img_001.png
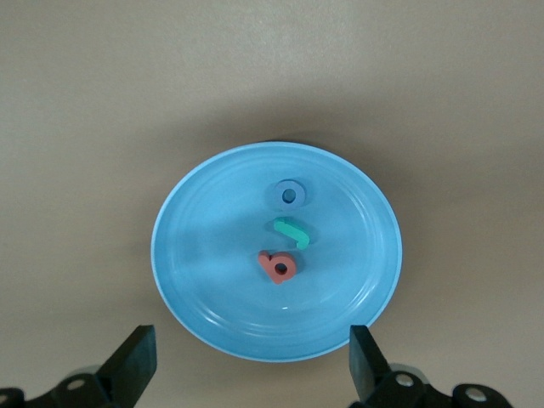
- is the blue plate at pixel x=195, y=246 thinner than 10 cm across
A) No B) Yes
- A
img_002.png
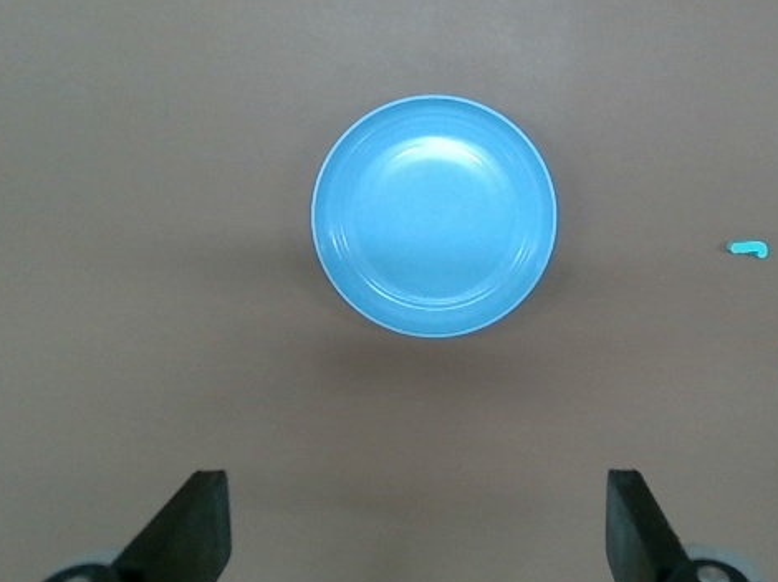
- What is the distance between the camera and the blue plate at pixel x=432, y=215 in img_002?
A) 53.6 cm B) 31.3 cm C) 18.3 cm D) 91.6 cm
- A
